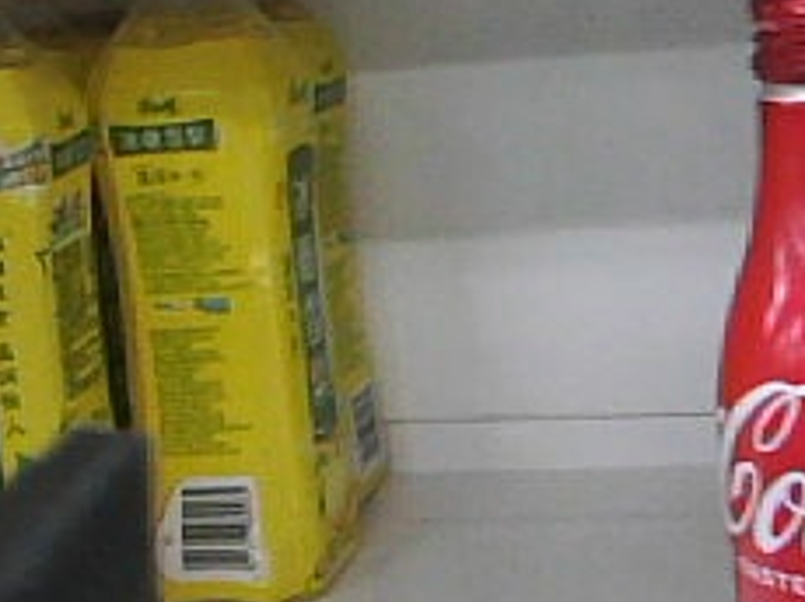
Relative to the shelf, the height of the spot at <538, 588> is 0.0 cm.
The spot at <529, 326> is 5.3 cm above the shelf.
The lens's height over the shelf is 21.6 cm.
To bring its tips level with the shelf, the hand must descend 16.8 cm.
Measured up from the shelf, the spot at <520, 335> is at 4.9 cm.
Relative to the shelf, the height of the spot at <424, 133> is 12.5 cm.
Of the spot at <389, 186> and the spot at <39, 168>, the spot at <389, 186> is lower.
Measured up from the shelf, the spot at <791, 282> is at 13.6 cm.
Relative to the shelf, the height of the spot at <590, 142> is 11.8 cm.
